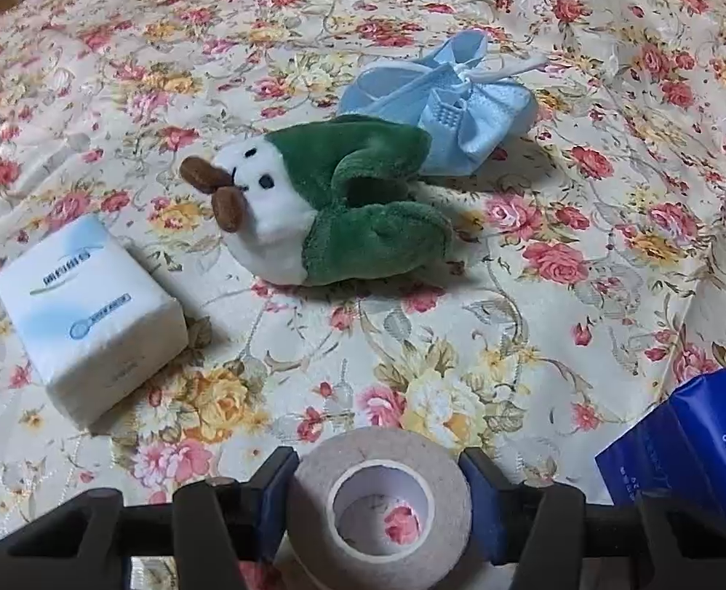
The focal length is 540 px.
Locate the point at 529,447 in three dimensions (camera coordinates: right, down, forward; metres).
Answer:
(0.052, 0.048, 0.161)

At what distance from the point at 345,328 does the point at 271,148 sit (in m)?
0.067

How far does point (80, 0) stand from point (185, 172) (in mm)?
427

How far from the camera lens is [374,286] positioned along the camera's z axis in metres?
0.201

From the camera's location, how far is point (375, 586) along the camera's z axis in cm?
10.5

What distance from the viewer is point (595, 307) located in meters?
0.197

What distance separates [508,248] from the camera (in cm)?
21.6

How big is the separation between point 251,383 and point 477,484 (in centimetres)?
9.3

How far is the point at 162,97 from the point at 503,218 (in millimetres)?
212

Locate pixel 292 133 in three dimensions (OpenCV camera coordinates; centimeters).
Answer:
(-2.4, -5.5, 17.9)

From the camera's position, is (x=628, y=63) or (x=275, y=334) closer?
(x=275, y=334)

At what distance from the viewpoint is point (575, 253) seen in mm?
215

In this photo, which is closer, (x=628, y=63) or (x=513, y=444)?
(x=513, y=444)

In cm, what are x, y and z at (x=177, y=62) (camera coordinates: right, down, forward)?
(-12.3, -15.6, 32.4)

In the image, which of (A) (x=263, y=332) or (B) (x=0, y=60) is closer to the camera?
(A) (x=263, y=332)

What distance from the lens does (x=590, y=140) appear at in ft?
0.901

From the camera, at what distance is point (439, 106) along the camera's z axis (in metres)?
0.210

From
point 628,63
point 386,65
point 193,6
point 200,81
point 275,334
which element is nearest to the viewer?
point 275,334

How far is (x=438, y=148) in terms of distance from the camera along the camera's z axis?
8.69 inches

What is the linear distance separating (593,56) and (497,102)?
8.14 inches

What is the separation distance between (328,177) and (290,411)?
2.99 inches

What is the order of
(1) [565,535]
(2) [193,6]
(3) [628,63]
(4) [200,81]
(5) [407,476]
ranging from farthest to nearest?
(2) [193,6] → (3) [628,63] → (4) [200,81] → (5) [407,476] → (1) [565,535]

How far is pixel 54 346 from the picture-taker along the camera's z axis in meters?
0.152
